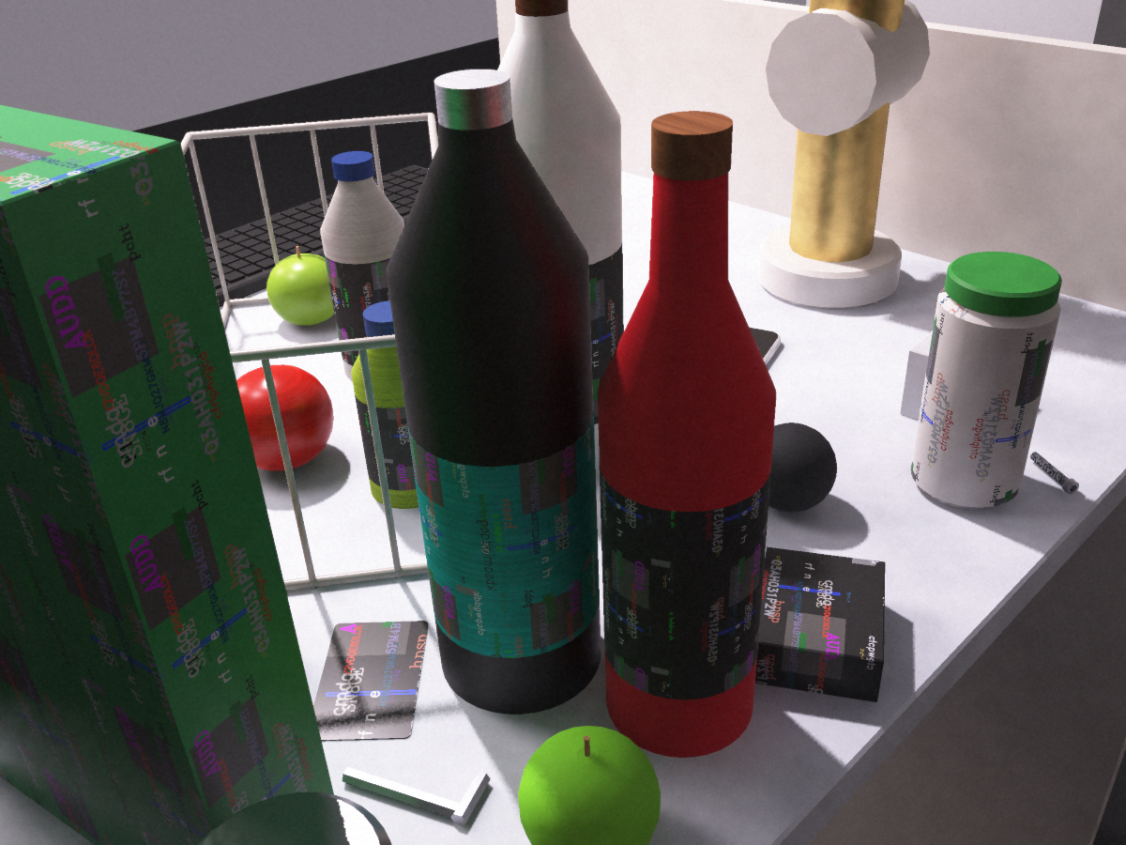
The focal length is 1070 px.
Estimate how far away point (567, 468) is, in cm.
48.4
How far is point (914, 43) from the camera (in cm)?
85.5
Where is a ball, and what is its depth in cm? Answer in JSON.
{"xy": [800, 468], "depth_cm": 65.0}
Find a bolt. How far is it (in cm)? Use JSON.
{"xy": [1056, 473], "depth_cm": 69.7}
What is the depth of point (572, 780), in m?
0.445
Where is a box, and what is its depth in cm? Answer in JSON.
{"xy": [822, 623], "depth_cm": 55.5}
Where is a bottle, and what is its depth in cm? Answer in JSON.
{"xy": [499, 409], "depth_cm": 45.3}
